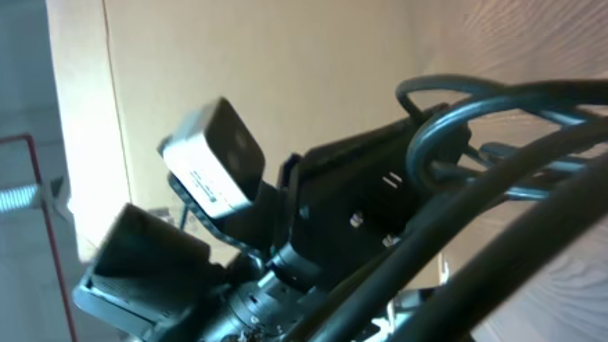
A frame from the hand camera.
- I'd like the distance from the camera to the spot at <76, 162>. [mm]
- 1022 mm
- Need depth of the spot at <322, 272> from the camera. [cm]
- 19.8 cm
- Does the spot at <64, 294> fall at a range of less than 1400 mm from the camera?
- no
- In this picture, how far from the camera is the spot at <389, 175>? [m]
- 0.211 m
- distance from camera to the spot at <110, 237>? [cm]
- 23.5 cm
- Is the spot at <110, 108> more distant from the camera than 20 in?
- yes
